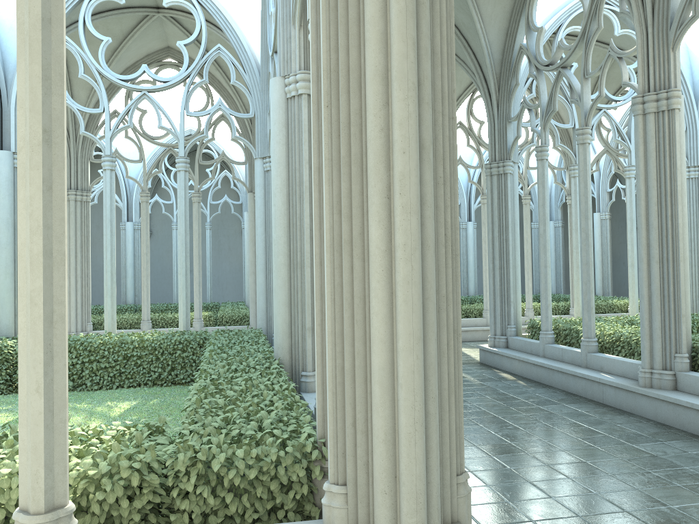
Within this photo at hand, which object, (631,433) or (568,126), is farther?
(568,126)

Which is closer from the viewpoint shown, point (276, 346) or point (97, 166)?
point (276, 346)

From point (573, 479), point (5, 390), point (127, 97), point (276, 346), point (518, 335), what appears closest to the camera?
point (573, 479)

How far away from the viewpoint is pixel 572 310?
17545 mm

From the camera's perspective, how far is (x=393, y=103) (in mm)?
2831

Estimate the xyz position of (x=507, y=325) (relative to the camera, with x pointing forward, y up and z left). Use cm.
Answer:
(1197, -126, -313)

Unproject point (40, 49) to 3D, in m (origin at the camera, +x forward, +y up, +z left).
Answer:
(2.72, 0.95, 1.39)

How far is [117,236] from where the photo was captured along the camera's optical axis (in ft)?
89.3

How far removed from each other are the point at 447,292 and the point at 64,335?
1.83m

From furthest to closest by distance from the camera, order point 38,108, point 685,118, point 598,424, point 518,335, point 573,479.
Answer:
point 685,118 > point 518,335 > point 598,424 > point 573,479 > point 38,108

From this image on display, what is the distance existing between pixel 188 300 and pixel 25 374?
848cm

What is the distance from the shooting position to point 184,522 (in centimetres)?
315

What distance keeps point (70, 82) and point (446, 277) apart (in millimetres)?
14152

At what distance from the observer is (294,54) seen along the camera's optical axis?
6.65 meters

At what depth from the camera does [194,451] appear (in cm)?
335

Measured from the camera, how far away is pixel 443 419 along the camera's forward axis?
2.99 m

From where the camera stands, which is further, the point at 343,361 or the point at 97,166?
the point at 97,166

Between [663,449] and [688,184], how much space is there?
884cm

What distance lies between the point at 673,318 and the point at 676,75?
303cm

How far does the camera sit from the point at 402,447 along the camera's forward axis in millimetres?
2780

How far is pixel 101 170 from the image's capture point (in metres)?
23.2

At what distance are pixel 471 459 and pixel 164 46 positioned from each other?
1339 centimetres

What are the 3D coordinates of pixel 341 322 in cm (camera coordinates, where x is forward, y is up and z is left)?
(298, -30, 4)
